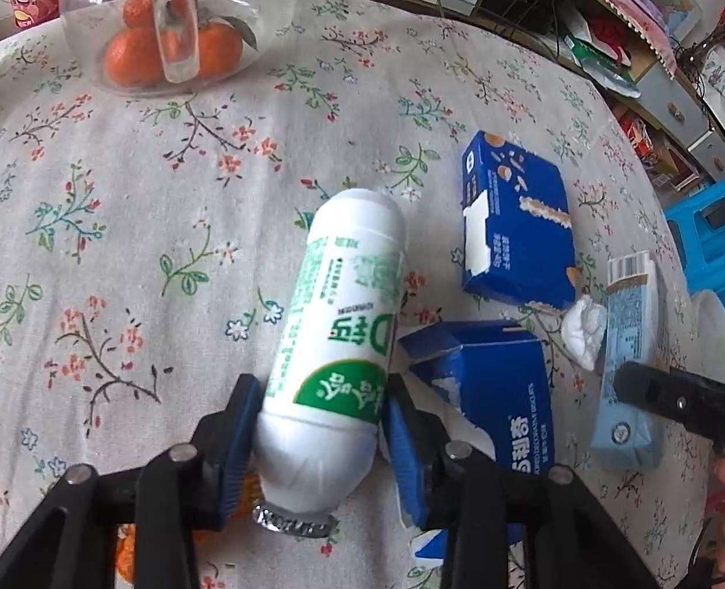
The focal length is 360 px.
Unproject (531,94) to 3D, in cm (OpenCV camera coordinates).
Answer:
(15.7, -17.6, 25.8)

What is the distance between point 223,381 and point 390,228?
81 mm

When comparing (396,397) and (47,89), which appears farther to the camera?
(47,89)

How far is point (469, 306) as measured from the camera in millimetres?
166

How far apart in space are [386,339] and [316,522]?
58mm

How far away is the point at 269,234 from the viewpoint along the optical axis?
143 mm

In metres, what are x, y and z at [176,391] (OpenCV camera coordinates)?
(-0.067, 0.036, 0.114)

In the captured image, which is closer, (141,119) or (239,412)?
(239,412)

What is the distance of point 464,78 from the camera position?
0.23m

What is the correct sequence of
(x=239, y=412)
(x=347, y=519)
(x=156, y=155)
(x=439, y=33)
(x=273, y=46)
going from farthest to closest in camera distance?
1. (x=439, y=33)
2. (x=273, y=46)
3. (x=156, y=155)
4. (x=347, y=519)
5. (x=239, y=412)

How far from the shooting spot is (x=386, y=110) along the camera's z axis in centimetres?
19.1

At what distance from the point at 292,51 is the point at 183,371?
19.8 cm

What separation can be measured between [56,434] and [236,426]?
87 millimetres

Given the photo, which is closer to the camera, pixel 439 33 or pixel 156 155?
pixel 156 155

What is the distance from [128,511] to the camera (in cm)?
5.8

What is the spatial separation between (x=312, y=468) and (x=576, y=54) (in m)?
1.00

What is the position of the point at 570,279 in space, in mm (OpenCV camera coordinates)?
(106, -7, 159)

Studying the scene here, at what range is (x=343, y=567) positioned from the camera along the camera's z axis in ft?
0.36

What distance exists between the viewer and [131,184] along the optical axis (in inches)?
5.23

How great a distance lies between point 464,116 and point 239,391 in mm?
216

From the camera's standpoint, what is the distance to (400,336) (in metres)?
0.15

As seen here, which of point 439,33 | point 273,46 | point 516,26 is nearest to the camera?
point 273,46

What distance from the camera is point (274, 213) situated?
0.15 m
